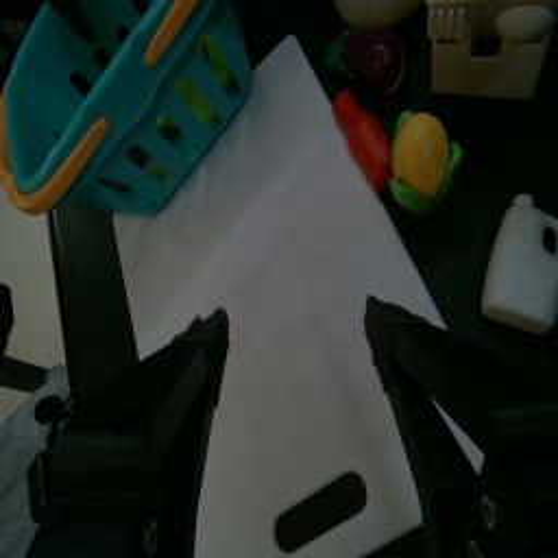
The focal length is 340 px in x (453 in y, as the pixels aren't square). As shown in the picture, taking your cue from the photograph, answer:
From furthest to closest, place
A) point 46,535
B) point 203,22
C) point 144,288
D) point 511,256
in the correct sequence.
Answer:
point 144,288 > point 203,22 > point 511,256 > point 46,535

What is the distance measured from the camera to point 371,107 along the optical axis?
0.24 metres

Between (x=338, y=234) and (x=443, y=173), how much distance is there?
72 mm

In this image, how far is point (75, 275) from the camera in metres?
0.34

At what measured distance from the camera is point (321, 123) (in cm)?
25.4

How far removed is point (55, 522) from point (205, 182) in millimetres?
244

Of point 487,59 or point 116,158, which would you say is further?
point 116,158

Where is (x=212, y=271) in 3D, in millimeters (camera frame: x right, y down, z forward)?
(-53, -3, 266)

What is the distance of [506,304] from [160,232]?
0.845ft

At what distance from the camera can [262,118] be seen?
0.28 meters

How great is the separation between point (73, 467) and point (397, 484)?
0.546ft

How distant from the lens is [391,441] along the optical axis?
0.19 metres

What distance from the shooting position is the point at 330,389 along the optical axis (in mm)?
210

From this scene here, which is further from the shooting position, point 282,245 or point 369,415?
point 282,245

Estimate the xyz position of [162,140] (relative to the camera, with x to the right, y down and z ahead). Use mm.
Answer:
(-89, -77, 256)

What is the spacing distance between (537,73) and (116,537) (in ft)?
0.77

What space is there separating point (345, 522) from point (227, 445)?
8.5 cm

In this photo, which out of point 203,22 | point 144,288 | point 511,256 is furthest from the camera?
point 144,288

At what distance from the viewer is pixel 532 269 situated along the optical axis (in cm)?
16.4

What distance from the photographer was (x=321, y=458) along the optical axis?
20.4cm

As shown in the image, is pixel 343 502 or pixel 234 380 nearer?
pixel 343 502

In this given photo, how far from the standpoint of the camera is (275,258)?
24.5cm

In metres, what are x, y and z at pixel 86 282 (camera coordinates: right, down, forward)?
(-0.188, 0.004, 0.329)
